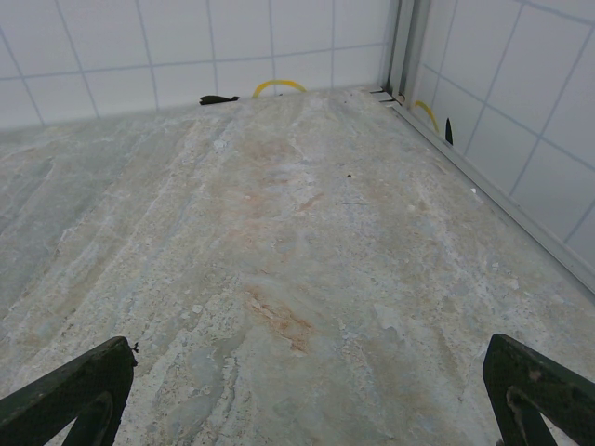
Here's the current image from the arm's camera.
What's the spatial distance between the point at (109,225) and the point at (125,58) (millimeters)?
Around 240 millimeters.

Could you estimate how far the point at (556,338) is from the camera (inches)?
It's about 7.9 inches away.

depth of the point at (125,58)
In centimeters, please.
It's about 40.6 centimeters away.

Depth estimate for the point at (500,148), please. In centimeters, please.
Somewhere near 37.1 centimeters.

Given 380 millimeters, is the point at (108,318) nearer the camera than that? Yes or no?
Yes

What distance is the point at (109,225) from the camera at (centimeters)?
Somewhere near 26.8 centimeters.

